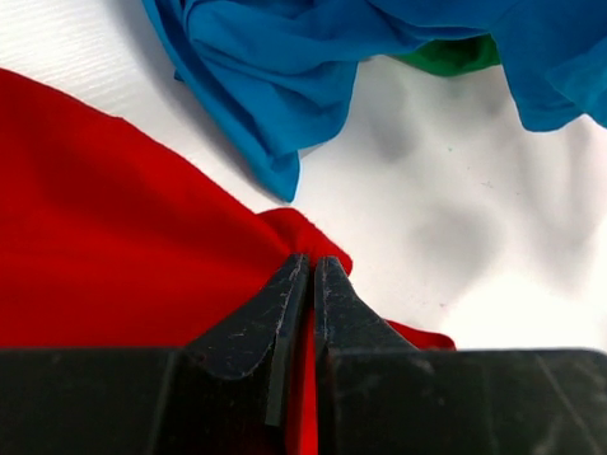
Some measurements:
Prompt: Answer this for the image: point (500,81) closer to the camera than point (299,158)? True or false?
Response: False

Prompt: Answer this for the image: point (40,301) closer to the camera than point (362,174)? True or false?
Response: True

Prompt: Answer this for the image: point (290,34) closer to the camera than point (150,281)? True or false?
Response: False

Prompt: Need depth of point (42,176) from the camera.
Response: 22.3 centimetres

